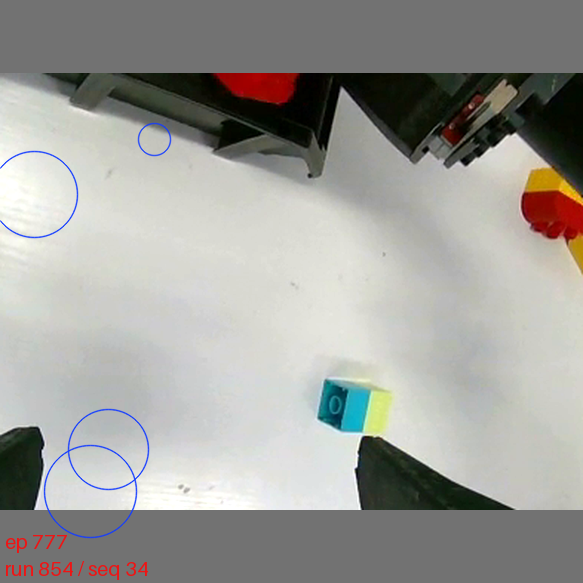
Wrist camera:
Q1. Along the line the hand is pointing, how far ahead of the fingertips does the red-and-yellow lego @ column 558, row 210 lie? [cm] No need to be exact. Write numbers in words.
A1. Thirty-one centimetres.

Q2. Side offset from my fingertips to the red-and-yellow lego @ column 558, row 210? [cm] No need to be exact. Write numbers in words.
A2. Twenty-six centimetres right.

